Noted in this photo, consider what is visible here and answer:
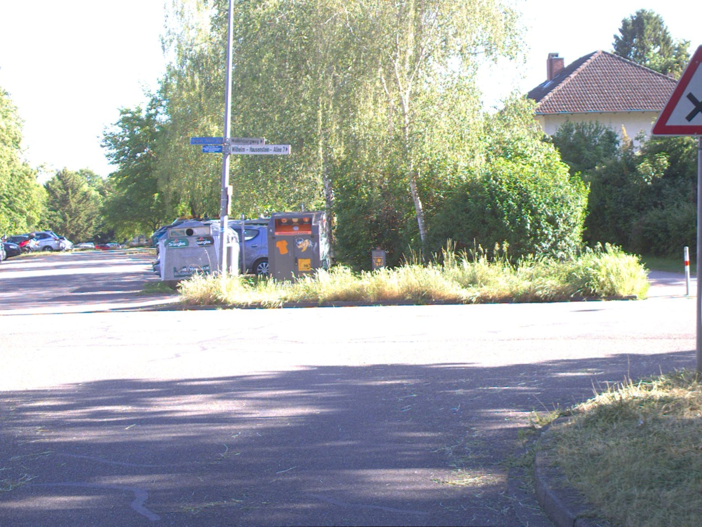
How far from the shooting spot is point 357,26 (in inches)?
1415

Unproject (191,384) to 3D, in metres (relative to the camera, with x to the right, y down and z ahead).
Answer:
(-1.59, 1.19, 14.96)

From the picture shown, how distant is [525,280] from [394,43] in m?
7.05

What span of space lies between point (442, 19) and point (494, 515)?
2766 centimetres

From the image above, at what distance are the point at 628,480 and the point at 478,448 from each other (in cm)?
230

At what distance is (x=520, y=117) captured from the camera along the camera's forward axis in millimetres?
38351

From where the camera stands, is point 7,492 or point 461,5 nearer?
point 7,492

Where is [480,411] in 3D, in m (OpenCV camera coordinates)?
(1.07, 1.22, 12.40)

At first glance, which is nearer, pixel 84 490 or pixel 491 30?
pixel 84 490

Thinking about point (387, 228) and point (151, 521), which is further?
point (387, 228)

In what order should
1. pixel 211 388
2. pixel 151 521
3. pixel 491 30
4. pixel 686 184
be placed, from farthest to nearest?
pixel 686 184 → pixel 491 30 → pixel 211 388 → pixel 151 521

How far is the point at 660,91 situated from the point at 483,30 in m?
36.8

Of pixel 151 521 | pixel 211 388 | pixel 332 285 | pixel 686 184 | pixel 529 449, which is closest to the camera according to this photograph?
pixel 151 521

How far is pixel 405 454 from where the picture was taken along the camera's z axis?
10.2 meters

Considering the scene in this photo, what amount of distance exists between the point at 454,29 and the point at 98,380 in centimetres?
2065

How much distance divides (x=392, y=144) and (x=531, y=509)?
27.1 metres

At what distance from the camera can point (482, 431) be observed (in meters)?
11.3

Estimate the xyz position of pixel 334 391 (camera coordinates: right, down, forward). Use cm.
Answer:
(-15, 118, 1390)

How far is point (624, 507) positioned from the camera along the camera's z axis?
763 cm

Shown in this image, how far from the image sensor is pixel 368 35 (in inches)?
1354

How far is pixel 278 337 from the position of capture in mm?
20775

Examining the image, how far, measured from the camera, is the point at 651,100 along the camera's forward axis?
70.0 meters

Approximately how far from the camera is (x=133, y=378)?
15605 mm
